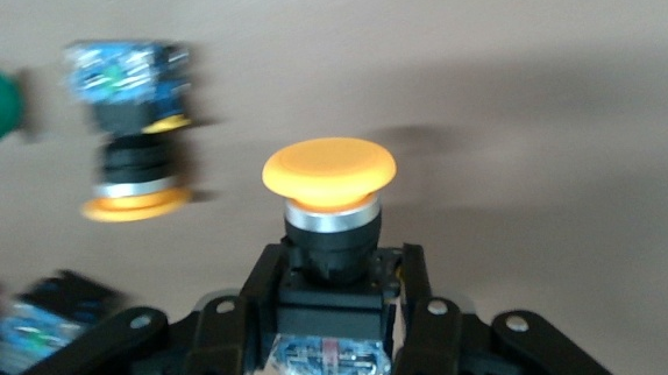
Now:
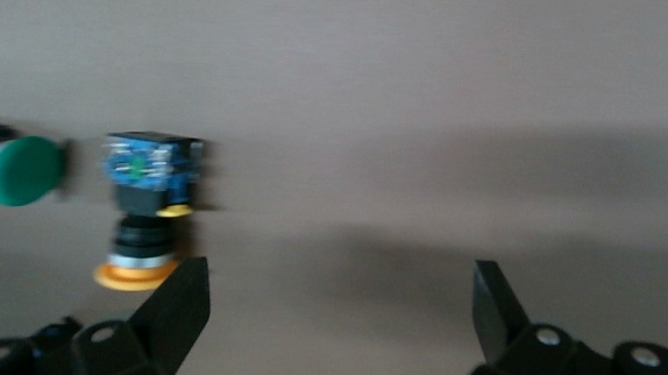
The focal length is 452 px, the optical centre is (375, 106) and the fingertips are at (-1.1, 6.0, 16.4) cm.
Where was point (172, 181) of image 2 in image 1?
[159, 89]
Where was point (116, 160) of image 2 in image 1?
[86, 74]
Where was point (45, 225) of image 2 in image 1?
[13, 172]
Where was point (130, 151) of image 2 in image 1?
[102, 60]
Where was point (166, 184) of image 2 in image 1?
[152, 93]
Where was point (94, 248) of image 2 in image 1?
[77, 185]
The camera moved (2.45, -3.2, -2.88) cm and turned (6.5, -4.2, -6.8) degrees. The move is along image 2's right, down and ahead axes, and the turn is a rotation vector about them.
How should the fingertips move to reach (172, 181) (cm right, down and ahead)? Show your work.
In image 1: (159, 89)
Lens distortion: small
Corrected for the turn = (159, 89) rotated by (-6.5, 4.2, 6.8) degrees = (199, 117)
Shift in y = 117 - 181 = -64 px
Pixels from centre = 117 - 106 = 11 px
Depth = (focal length * move down - pixels from centre * move ahead) / shift = (452 * (-3.2) - 11 * (-2.88)) / (-64) = (-1446.4 - (-31.68)) / (-64) = -1414.72 / (-64) = 22.1 cm
Right of the camera = (x - centre x) * depth / focal length = (172 - 375) * 22.1 / 452 = -9.9 cm
Down from the camera = (y - centre y) * depth / focal length = (181 - 106) * 22.1 / 452 = 3.7 cm
Offset = (right, down, depth) - fingertips = (-9.9, 3.7, 22.1) - (-1.1, 6.0, 16.4) = (-8.8, -2.3, 5.7) cm
Between the fingers? no
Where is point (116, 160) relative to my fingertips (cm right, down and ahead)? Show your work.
In image 1: (86, 74)
Lens distortion: small
Corrected for the turn = (86, 74) rotated by (-6.5, 4.2, 6.8) degrees = (135, 95)
Shift in y = 95 - 160 = -65 px
Pixels from centre = 95 - 106 = -11 px
Depth = (focal length * move down - pixels from centre * move ahead) / shift = (452 * (-3.2) - (-11) * (-2.88)) / (-65) = (-1446.4 - 31.68) / (-65) = -1478.08 / (-65) = 22.7 cm
Right of the camera = (x - centre x) * depth / focal length = (116 - 375) * 22.7 / 452 = -13.0 cm
Down from the camera = (y - centre y) * depth / focal length = (160 - 106) * 22.7 / 452 = 2.7 cm
Offset = (right, down, depth) - fingertips = (-13.0, 2.7, 22.7) - (-1.1, 6.0, 16.4) = (-11.9, -3.3, 6.3) cm
Between the fingers? no
